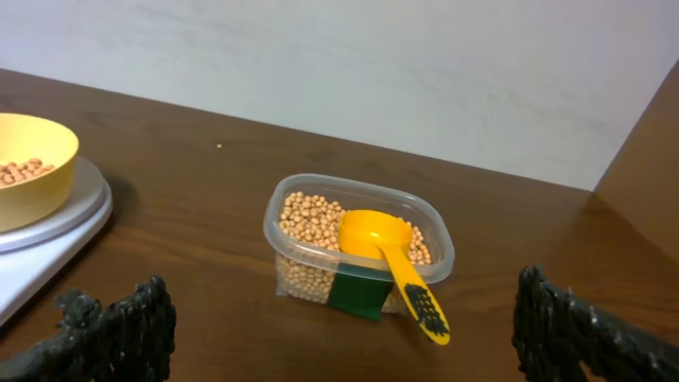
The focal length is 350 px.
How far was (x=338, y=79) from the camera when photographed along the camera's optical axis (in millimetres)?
570

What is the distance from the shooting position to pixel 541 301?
79 millimetres

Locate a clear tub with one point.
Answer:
(310, 278)

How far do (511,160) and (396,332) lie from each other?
0.478 m

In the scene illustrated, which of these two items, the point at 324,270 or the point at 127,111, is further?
the point at 127,111

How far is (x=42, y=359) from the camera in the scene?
0.205ft

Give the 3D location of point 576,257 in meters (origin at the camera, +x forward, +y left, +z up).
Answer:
(0.459, -0.323, -0.092)

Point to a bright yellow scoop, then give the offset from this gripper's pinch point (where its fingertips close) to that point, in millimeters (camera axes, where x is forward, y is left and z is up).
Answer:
(387, 252), offset (166, -39, -13)

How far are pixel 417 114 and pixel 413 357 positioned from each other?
425 millimetres

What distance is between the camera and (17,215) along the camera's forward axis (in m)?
0.244

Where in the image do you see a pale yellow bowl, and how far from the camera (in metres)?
[30, 166], 0.303 metres

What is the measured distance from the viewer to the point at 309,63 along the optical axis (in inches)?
21.93

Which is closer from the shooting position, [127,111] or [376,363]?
[376,363]

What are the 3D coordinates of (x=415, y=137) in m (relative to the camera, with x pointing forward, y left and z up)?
(0.622, -0.143, 0.093)

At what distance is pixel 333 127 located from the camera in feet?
2.010

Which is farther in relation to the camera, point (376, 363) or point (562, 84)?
point (562, 84)

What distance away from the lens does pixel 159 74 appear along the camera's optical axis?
565 millimetres

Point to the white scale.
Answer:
[44, 243]

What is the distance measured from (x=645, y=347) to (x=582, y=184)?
0.749m

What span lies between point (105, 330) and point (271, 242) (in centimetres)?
18.8

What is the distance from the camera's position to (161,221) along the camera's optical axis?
351 millimetres
